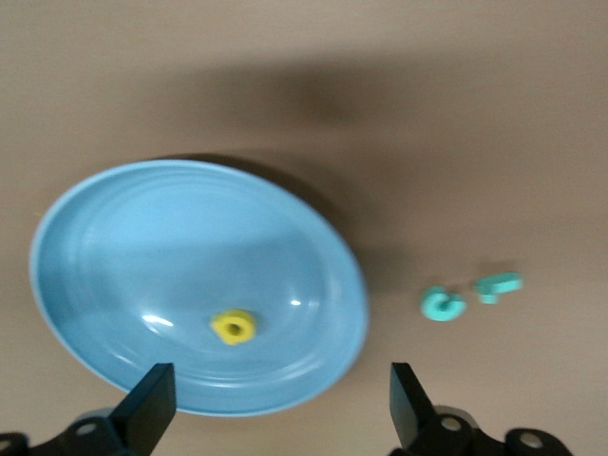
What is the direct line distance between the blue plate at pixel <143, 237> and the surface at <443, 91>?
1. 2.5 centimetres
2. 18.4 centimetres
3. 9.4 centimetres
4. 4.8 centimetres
2.
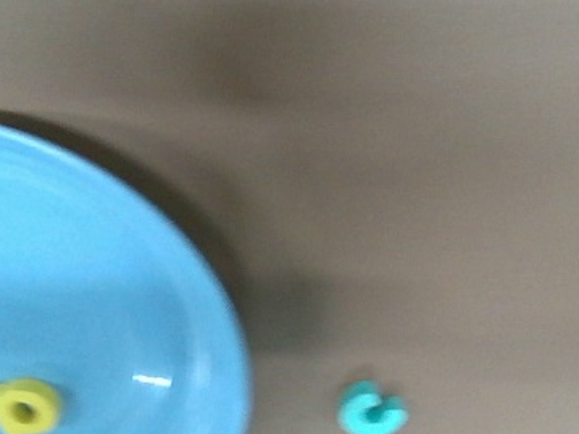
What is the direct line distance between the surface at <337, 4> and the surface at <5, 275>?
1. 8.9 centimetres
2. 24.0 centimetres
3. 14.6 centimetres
3.
